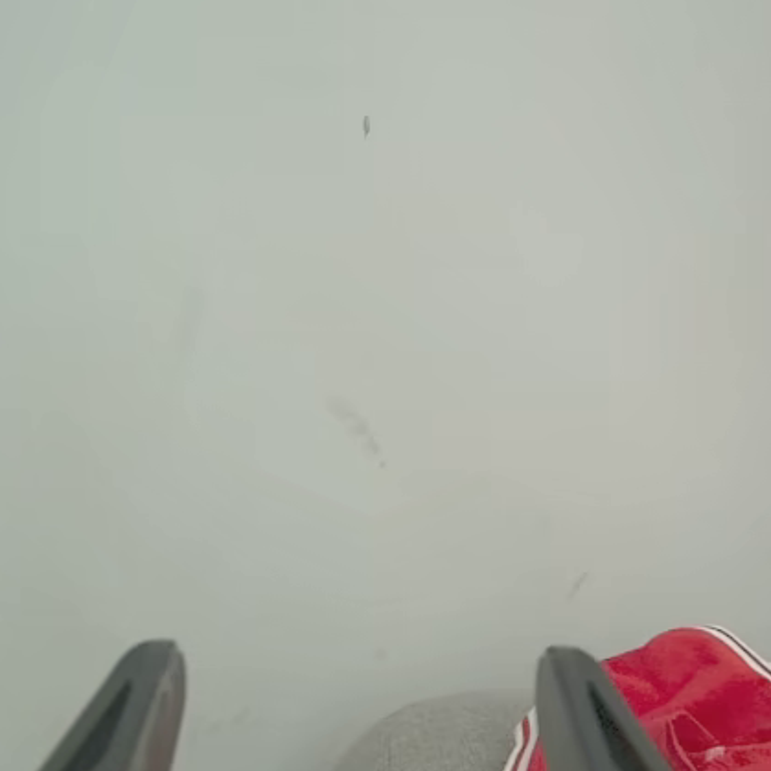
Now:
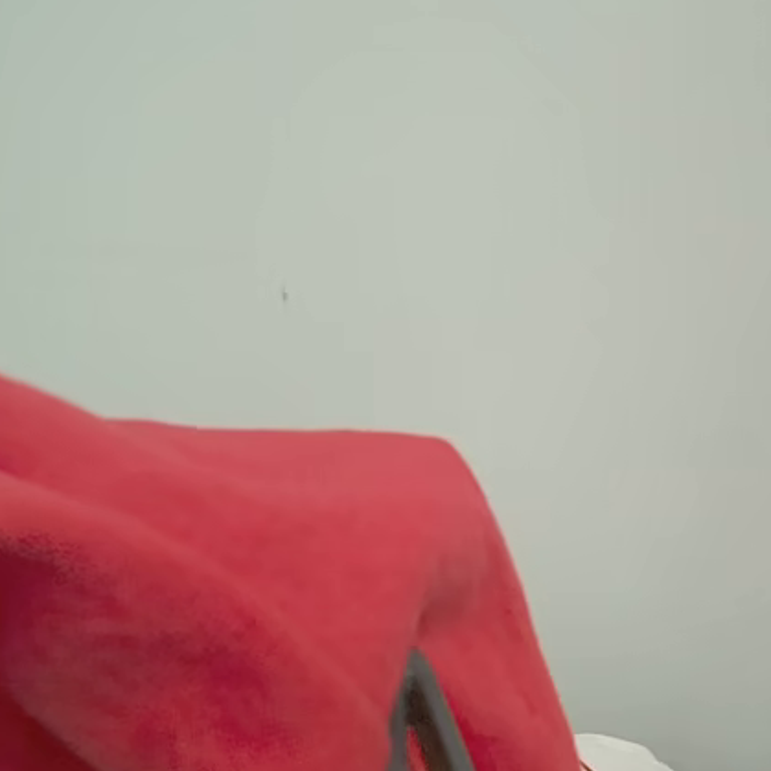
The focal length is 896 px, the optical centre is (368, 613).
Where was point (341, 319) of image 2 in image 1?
[434, 153]
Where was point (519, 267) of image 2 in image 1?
[656, 88]
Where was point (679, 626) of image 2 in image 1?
out of view
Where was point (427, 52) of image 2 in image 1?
out of view
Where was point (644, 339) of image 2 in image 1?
out of view
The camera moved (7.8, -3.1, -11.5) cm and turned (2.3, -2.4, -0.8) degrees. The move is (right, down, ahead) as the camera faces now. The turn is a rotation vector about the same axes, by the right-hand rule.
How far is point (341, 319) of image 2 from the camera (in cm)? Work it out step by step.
Match in image 1: (434, 153)
Lens distortion: small
Without the rotation = (434, 153) rotated by (-2.3, 2.4, 0.8) degrees = (476, 197)
Disparity in x = 476 - 341 = 135 px
Pixels from centre = 476 - 368 = 108 px
Depth = (focal length * move right - pixels from centre * move ahead) / disparity = (896 * 7.8 - 108 * (-11.5)) / 135 = (6988.8 - (-1242)) / 135 = 8230.8 / 135 = 61.0 cm
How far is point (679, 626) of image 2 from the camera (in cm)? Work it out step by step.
Match in image 1: out of view, so can't triangulate
Depth: about 68.8 cm
